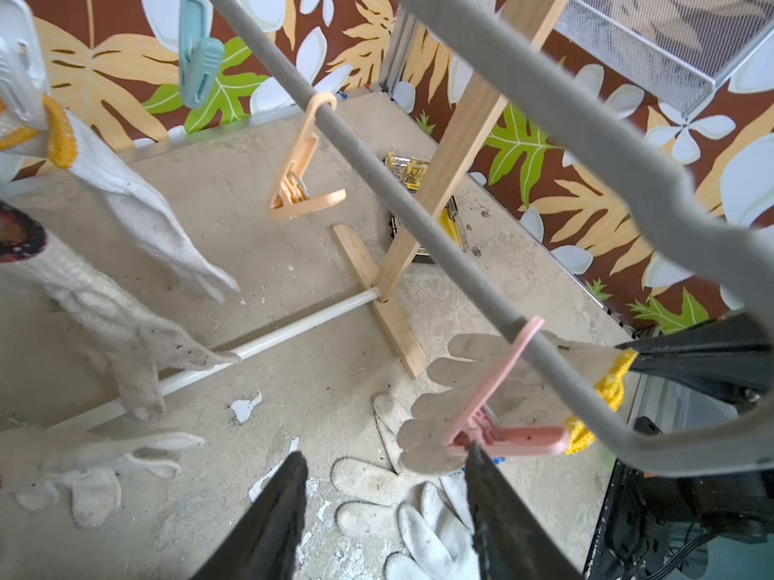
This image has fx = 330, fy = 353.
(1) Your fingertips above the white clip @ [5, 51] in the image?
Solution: No.
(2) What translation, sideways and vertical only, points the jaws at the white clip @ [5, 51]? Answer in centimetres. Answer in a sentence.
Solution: Before approaching the white clip @ [5, 51], the arm must first move 16.8 centimeters left and 10.9 centimeters up.
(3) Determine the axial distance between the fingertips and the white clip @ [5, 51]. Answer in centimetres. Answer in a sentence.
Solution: To be level with the white clip @ [5, 51], the gripper must still advance 10.7 centimeters.
